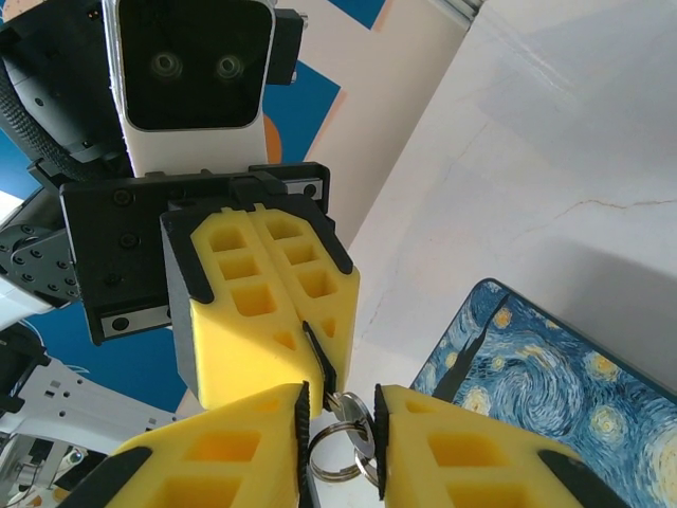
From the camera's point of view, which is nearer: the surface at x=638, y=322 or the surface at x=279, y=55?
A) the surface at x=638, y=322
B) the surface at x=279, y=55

B

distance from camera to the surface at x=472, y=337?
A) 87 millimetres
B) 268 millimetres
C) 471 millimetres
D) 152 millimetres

B

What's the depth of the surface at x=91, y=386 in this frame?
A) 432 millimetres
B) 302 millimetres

A

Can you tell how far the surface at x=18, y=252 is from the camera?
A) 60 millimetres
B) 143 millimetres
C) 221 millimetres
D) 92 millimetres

C

